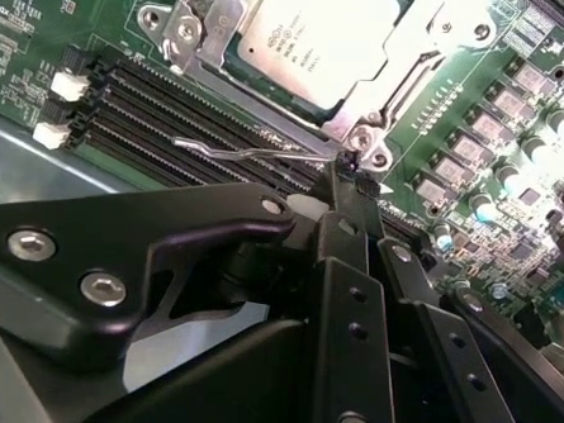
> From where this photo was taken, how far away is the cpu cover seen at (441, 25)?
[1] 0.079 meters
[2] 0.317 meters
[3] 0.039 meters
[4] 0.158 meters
[4]
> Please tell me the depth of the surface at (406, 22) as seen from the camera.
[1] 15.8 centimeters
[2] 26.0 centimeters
[1]
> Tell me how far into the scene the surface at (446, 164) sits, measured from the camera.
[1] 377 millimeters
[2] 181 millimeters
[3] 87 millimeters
[2]
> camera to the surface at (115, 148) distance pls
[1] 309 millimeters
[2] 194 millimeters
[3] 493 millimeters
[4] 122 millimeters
[2]
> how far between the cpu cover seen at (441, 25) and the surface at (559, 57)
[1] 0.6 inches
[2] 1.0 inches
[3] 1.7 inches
[3]
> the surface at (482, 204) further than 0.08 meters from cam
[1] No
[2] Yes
[2]
